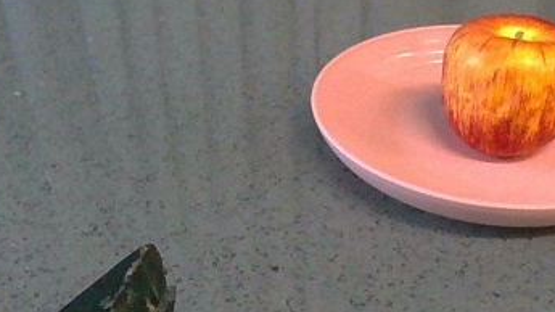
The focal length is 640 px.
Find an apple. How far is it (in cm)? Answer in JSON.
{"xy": [512, 84], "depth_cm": 29.1}
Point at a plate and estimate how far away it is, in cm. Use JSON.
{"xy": [382, 127], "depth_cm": 35.5}
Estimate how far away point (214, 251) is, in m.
0.275
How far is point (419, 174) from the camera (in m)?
0.319
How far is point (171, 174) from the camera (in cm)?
32.5
